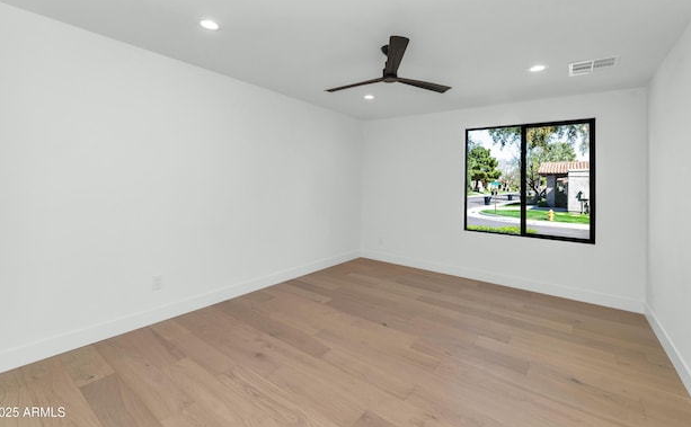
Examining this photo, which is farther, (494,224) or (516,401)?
(494,224)

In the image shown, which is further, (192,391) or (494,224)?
(494,224)

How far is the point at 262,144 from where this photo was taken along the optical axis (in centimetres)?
378

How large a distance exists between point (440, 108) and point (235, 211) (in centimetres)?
316

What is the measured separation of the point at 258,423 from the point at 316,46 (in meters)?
2.70

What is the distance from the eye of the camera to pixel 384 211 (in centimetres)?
530

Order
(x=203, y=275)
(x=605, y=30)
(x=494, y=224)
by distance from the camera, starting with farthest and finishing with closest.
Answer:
(x=494, y=224) > (x=203, y=275) > (x=605, y=30)

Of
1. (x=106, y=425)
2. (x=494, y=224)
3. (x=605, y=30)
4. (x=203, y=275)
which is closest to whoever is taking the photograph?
(x=106, y=425)

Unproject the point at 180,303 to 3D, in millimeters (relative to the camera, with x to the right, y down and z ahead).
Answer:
(-1638, 897, 3096)

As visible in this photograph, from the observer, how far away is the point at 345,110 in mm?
4781

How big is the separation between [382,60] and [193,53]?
1.71 meters

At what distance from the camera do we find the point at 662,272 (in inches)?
104

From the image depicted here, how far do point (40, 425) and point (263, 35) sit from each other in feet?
9.24

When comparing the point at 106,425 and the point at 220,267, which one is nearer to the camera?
the point at 106,425

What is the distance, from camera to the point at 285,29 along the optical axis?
7.51 ft

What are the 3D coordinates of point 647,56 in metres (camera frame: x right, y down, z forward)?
(2.53, -1.31, 2.52)

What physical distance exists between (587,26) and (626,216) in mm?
2339

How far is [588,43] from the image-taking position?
2.33 m

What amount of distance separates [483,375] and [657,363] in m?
1.40

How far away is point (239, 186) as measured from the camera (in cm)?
357

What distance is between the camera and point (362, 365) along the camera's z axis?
2.28m

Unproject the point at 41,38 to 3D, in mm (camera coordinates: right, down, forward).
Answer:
(-2185, -1254, 2225)

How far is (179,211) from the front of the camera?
3072mm
